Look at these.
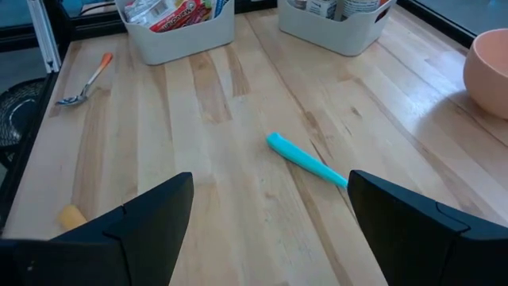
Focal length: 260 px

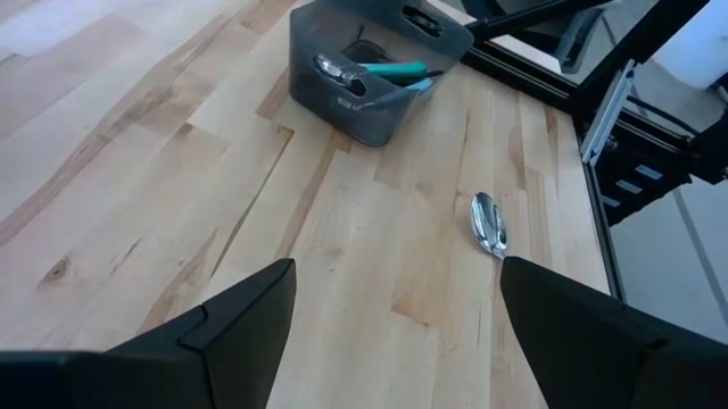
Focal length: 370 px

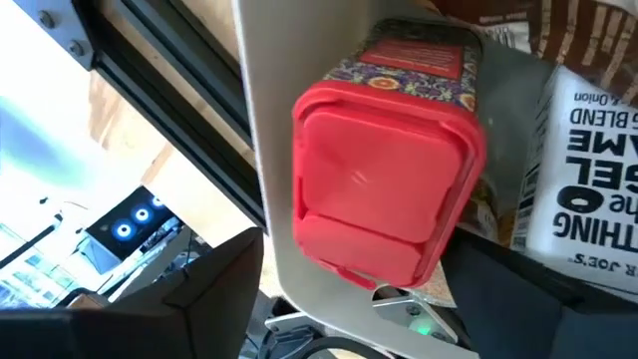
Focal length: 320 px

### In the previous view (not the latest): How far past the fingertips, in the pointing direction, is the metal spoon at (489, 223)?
Looking down the gripper's axis, the fingertips are behind the metal spoon at (489, 223) by 239 mm.

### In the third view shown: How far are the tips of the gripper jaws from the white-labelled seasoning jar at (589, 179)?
Distance from the claw tips to the white-labelled seasoning jar at (589, 179) is estimated at 68 mm.

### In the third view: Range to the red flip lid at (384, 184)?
The picture puts the red flip lid at (384, 184) at a depth of 82 mm.

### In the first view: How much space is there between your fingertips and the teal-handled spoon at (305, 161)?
Distance from the fingertips to the teal-handled spoon at (305, 161): 203 mm.

